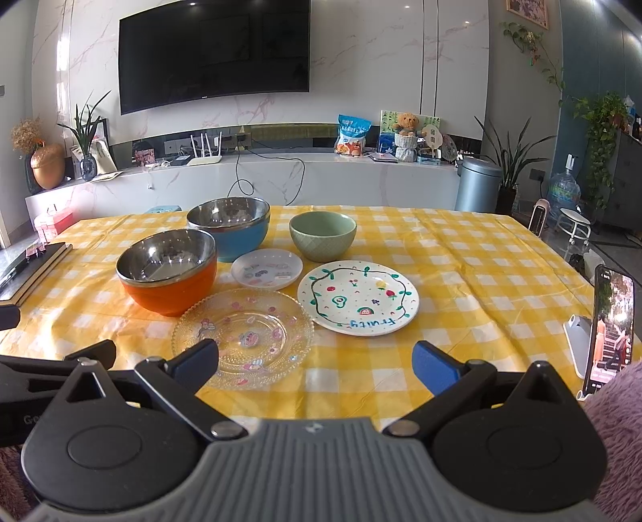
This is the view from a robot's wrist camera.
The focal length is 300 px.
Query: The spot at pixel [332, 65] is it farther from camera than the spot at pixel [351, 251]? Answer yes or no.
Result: Yes
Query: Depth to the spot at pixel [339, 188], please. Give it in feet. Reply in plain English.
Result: That's 5.3ft.
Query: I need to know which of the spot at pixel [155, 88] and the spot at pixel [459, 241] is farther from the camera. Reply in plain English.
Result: The spot at pixel [155, 88] lies farther out.
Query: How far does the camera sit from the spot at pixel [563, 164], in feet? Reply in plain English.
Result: Its depth is about 5.6ft.
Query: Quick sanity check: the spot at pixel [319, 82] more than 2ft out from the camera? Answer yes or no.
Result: Yes
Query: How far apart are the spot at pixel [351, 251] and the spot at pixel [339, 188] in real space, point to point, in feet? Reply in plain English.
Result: Just about 4.0ft.
